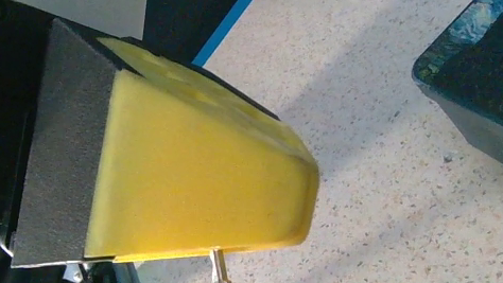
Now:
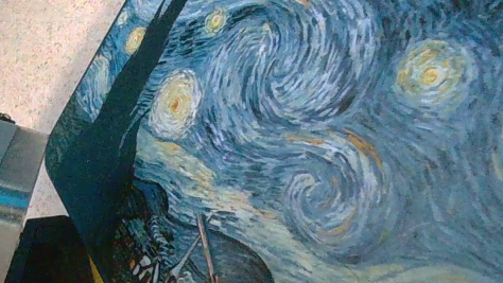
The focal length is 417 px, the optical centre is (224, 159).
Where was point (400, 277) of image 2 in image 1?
out of view
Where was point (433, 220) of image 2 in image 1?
out of view
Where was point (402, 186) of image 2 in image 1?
out of view
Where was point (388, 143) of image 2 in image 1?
out of view
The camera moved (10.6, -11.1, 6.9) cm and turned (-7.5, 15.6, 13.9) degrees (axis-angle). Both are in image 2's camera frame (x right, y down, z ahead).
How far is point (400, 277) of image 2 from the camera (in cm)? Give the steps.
Same point in image 1: out of view, so can't triangulate
Depth ≈ 8.0 cm
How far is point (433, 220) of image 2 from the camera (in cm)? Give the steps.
Same point in image 1: out of view, so can't triangulate
Depth ≈ 7.8 cm
